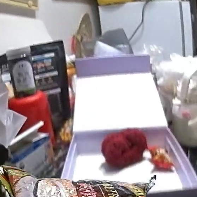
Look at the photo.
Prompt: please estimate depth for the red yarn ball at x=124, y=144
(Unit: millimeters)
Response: 436 millimeters

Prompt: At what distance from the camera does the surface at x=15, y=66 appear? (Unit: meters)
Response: 0.469 meters

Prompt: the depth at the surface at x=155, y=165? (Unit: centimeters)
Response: 43.4 centimeters

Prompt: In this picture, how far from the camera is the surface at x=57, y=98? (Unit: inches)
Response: 23.8 inches

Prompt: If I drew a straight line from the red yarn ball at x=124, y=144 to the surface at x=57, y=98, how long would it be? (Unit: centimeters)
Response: 25.7 centimeters

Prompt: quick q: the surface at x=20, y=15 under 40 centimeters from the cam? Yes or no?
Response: No

